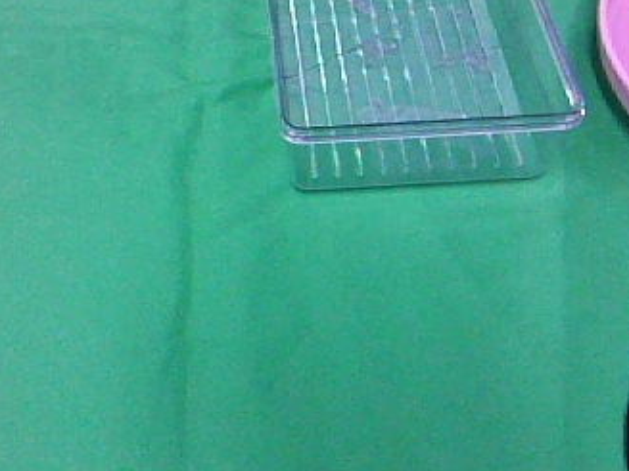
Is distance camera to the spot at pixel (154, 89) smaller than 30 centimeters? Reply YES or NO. NO
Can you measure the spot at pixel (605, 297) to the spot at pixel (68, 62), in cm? Estimated: 29.2 centimeters.
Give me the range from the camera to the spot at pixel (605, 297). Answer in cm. It's roughly 42.2 centimeters from the lens.
